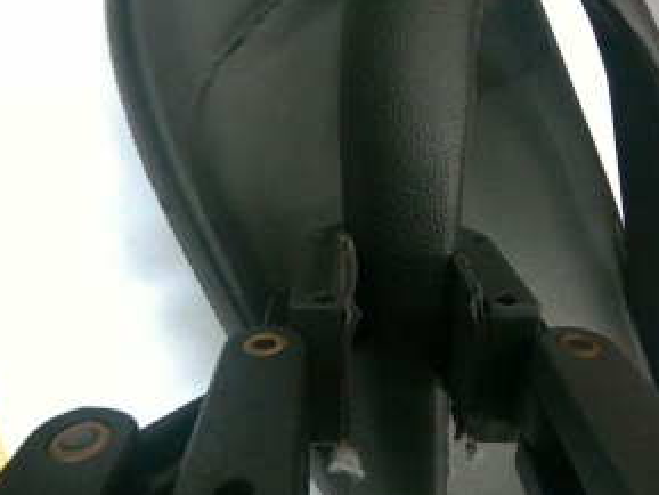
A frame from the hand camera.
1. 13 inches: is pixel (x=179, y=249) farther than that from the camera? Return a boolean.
false
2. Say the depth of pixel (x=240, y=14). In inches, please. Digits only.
5.3
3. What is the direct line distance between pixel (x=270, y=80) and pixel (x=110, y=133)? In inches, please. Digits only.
2.2
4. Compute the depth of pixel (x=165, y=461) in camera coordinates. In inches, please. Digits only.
2.6
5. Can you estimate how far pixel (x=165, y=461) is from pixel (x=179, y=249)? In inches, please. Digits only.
3.9
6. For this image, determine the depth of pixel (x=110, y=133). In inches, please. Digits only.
6.1
